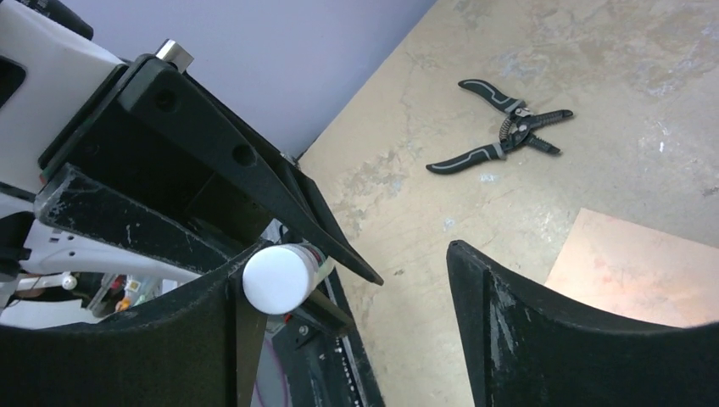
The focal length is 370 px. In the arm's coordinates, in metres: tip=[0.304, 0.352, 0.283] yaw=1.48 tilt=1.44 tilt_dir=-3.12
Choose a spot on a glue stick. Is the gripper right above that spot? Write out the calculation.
Glue stick: pixel (288, 267)
Spot straight below the gripper: (361, 273)
Gap right in the image ≈ 0.005 m (measured in the arm's xy plane; from this camera angle, the point appears left of the landing spot)
Gap up in the image ≈ -0.013 m
Image right, in the arm's axes = (cos(yaw), sin(yaw)) = (cos(1.48), sin(1.48)) = (0.091, 0.996)
Image up, in the arm's axes = (-sin(yaw), cos(yaw)) = (-0.996, 0.091)
Move = gap right × image right + gap up × image up = 0.005 × (0.091, 0.996) + (-0.013) × (-0.996, 0.091) = (0.013, 0.004) m
Goal = tip + move = (0.304, 0.352) + (0.013, 0.004) = (0.317, 0.356) m
Distance to move = √(0.013² + 0.004²) = 0.014 m
Lined up (within 0.02 m)? 0.014 < 0.02, so yes
